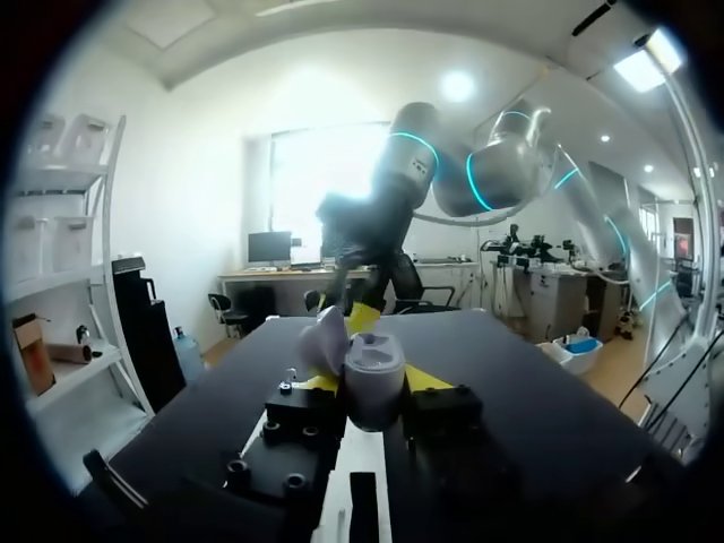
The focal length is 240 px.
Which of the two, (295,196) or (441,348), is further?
(295,196)

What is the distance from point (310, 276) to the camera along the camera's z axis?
2013 mm

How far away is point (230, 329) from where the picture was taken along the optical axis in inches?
86.68

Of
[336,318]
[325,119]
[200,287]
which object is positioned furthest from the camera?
[325,119]

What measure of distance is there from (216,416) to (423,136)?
498mm

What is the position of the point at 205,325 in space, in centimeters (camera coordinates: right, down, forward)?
(-159.2, 45.9, 182.9)

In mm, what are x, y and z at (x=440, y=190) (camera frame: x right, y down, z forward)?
(110, -141, 360)

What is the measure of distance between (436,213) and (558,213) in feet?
5.315

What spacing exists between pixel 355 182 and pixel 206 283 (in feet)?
6.284

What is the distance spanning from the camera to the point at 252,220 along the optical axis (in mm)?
2609

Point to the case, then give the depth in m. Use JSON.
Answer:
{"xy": [373, 381], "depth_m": 0.084}

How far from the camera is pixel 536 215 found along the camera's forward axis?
2.270m

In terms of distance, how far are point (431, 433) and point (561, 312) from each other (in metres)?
1.830

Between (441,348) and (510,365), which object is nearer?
(510,365)

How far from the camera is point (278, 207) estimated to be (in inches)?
102.77

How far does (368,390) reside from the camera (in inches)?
3.35

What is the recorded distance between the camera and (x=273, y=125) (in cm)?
219.2

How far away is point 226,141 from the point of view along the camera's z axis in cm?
198.5
